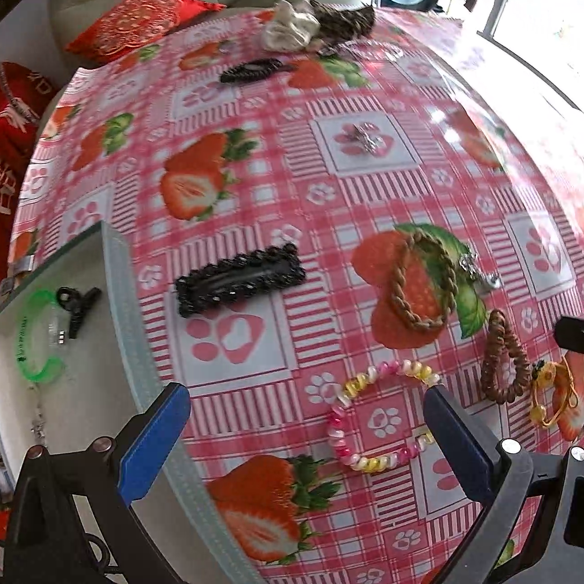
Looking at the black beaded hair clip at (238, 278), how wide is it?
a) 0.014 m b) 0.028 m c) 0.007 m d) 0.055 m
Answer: b)
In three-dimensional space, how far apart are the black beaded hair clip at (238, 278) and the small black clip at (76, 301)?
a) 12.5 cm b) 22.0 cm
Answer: a)
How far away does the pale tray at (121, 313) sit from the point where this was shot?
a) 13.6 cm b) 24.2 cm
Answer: a)
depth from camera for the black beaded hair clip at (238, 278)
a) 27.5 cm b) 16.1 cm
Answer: b)
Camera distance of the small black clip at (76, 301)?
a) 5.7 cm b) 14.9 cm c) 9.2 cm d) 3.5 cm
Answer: b)
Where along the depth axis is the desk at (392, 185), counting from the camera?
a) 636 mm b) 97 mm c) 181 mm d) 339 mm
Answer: c)
